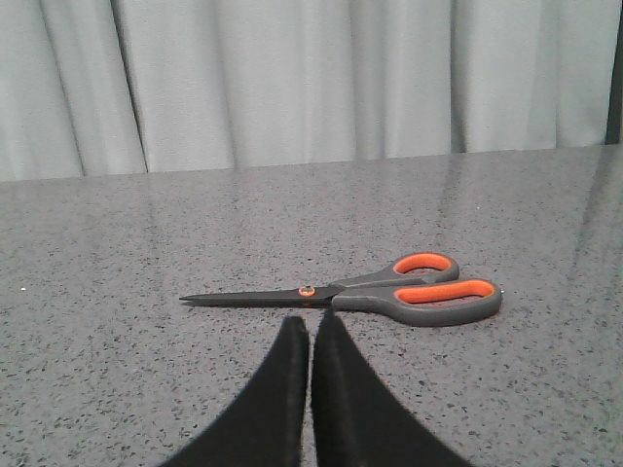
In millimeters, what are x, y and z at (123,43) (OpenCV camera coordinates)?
(-207, -187, 530)

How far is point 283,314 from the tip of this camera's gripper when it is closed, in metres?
0.182

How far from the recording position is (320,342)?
0.098m

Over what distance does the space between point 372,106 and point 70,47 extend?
0.353 meters

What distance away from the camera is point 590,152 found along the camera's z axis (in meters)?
0.634

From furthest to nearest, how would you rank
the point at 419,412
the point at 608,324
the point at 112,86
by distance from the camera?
the point at 112,86 → the point at 608,324 → the point at 419,412

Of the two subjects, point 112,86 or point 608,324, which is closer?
point 608,324

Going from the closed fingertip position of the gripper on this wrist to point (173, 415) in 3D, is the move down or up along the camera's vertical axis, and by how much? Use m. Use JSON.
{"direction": "down", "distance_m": 0.059}

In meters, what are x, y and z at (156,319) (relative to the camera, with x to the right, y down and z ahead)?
(-0.095, 0.064, 0.292)

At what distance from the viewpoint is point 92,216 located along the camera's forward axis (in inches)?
17.72

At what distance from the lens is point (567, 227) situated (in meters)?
0.413

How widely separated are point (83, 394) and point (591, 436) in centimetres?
23.2

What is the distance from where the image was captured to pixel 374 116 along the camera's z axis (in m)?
0.622

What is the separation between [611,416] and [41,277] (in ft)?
1.158

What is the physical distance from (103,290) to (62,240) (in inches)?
4.17

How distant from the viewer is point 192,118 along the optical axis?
0.563m

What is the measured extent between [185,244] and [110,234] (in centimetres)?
7.2

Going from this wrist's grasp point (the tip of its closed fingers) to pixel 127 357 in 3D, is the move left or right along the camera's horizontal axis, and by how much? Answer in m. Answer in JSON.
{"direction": "left", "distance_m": 0.099}

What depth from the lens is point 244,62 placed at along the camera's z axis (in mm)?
581

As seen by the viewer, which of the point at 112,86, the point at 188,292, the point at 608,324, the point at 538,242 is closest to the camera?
the point at 608,324

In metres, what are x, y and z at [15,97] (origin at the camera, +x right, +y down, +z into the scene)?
(-0.319, -0.125, 0.521)

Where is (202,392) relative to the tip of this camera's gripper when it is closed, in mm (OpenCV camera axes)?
(-53, 54, 118)

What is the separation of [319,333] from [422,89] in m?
0.553

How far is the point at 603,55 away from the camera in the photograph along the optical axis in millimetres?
664

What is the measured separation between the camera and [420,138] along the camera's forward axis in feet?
2.066

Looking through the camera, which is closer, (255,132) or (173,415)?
(173,415)
